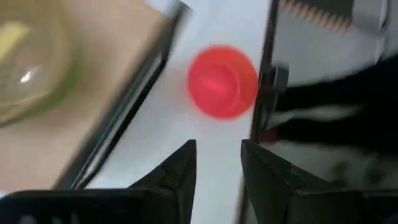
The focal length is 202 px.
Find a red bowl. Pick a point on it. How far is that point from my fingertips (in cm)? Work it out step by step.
Where the fingertips would meet: pixel (219, 149), depth ≈ 11.0 cm
Red bowl: pixel (222, 81), depth ≈ 38.8 cm
Forward = object depth − fingertip depth = 38.8 − 11.0 = 27.8 cm
Right of the fingertips ≈ 3.1 cm
Down from the fingertips ≈ -8.2 cm
Distance = √(forward² + right² + down²) = √(27.8² + 3.1² + (-8.2)²) = 29.1 cm
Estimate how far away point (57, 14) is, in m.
0.194
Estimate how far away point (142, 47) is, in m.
0.219
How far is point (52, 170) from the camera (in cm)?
19.4
